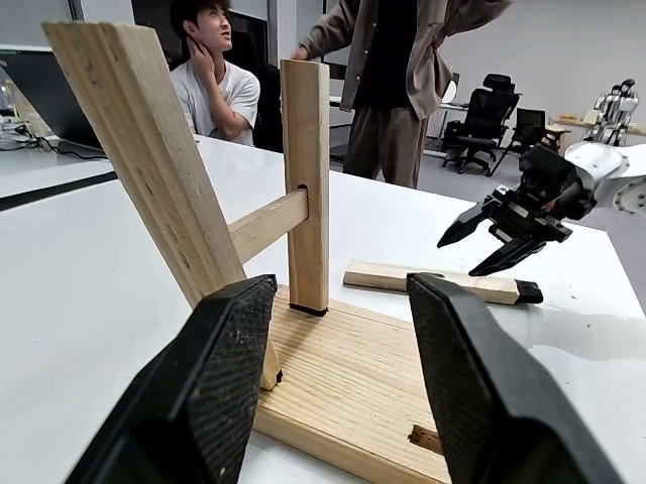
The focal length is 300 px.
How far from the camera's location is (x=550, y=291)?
15.52 inches

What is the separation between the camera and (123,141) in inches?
4.27

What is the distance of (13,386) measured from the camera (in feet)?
0.722

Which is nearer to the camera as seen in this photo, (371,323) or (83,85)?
(83,85)

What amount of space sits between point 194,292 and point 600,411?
325 mm

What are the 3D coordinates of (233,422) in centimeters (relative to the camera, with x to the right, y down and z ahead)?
(-2.1, 3.5, 6.6)

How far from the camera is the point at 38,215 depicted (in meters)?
0.452

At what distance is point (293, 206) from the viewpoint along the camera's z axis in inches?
8.54

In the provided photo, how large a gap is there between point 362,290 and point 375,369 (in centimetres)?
14.7

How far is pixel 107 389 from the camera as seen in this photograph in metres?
0.228

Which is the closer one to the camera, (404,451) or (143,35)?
(143,35)

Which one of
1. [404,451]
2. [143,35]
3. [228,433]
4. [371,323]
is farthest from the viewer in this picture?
[371,323]

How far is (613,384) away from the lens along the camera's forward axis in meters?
0.276

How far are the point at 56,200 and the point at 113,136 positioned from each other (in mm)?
545

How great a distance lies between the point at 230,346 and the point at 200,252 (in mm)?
76

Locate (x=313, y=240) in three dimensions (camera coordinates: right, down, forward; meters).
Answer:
(-0.015, -0.017, 0.251)

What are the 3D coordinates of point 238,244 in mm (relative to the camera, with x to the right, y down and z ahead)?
(-49, -9, 161)

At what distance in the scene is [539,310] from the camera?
14.22 inches

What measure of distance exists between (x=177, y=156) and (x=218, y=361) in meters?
0.084

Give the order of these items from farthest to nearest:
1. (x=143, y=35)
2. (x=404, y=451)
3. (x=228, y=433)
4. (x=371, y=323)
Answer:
1. (x=371, y=323)
2. (x=404, y=451)
3. (x=143, y=35)
4. (x=228, y=433)

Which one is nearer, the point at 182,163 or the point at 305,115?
the point at 182,163

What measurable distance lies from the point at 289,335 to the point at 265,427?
0.244 feet

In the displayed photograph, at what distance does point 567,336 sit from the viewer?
327 millimetres
